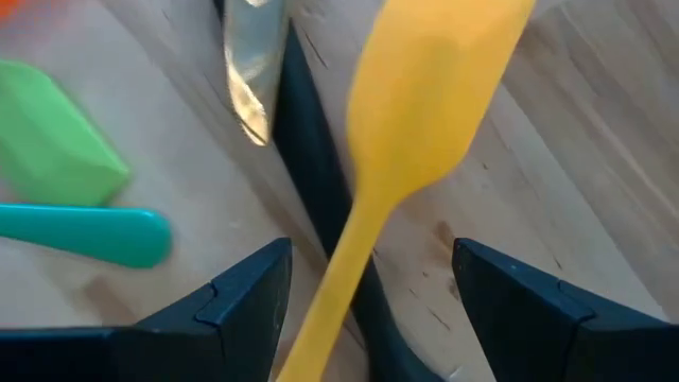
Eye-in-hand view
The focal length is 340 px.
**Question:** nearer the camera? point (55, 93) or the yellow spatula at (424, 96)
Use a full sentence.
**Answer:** In this photo, of point (55, 93) and the yellow spatula at (424, 96), the one closer to the camera is the yellow spatula at (424, 96).

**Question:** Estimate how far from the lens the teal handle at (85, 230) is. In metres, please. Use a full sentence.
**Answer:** Along the camera's viewing axis, the teal handle at (85, 230) is 0.128m out.

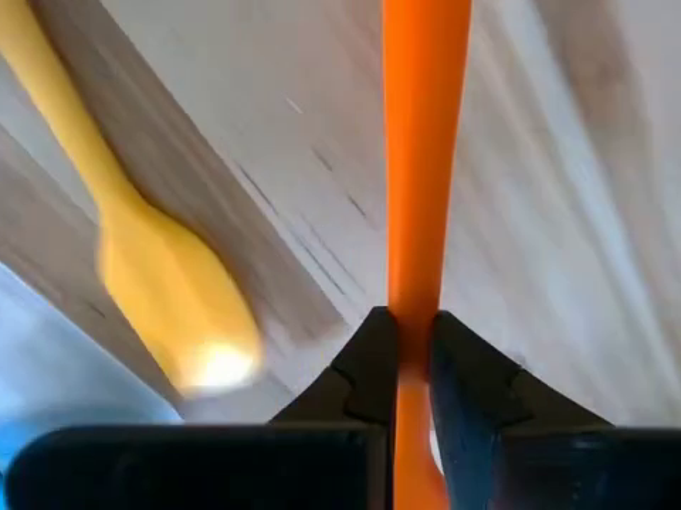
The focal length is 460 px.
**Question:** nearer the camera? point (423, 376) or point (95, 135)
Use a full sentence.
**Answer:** In this photo, of point (423, 376) and point (95, 135), the one closer to the camera is point (423, 376).

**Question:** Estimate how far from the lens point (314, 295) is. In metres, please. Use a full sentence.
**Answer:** Along the camera's viewing axis, point (314, 295) is 0.143m out.

